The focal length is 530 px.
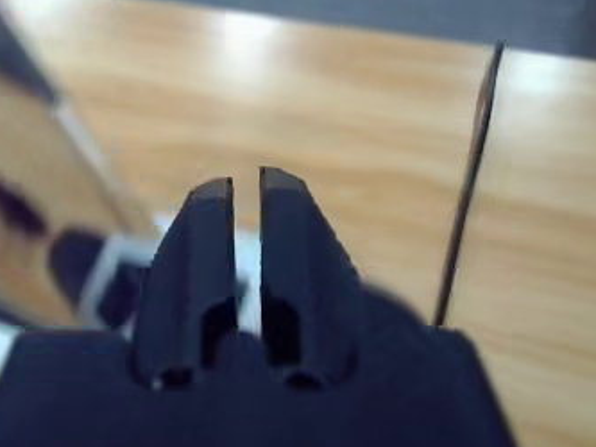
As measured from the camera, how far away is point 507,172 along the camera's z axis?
0.467 meters

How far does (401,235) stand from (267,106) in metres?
0.178

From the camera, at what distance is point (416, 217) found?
1.492ft

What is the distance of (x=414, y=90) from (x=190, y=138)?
21.5 centimetres

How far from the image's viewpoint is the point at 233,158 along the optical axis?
489mm

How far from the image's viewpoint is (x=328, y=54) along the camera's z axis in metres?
0.531

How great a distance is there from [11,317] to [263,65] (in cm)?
38.7

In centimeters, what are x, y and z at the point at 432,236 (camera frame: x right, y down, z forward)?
(10.8, 1.1, 44.7)

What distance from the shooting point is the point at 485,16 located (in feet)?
5.035

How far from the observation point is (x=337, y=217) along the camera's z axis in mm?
459

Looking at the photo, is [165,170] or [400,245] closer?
[400,245]

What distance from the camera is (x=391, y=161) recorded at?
47.8cm

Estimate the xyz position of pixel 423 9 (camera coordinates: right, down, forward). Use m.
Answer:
(0.359, -0.618, 1.563)

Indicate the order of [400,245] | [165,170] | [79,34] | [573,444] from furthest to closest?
1. [79,34]
2. [165,170]
3. [400,245]
4. [573,444]

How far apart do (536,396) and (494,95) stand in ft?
0.849

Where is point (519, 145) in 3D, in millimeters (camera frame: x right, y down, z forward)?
(189, -67, 477)

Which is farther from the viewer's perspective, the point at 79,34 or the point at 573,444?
the point at 79,34

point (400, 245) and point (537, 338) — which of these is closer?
point (537, 338)

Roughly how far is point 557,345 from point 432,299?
90mm

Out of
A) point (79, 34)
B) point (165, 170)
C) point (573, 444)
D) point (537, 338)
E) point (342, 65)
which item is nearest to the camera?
point (573, 444)

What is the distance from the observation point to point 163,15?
1.868 feet

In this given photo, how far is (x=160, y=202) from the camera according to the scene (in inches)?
18.65

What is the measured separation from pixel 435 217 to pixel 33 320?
13.09 inches
